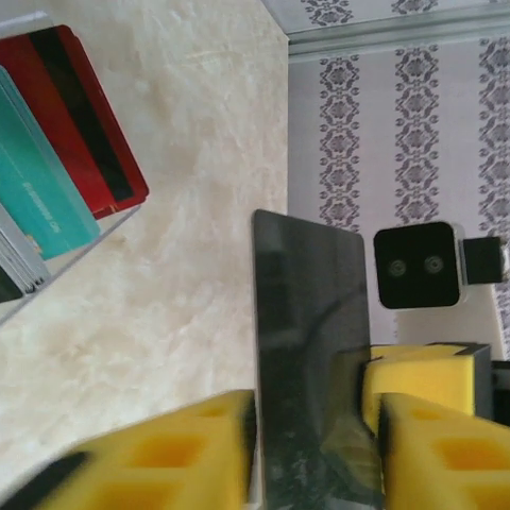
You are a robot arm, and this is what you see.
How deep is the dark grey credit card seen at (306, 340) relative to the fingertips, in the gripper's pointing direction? 0.4 in
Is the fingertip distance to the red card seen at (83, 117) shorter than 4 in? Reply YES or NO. NO
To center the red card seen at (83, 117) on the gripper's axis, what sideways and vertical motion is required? 4.5 in left, then 1.8 in up
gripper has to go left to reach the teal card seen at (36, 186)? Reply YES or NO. YES
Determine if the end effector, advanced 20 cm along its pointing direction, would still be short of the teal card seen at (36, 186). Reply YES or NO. NO
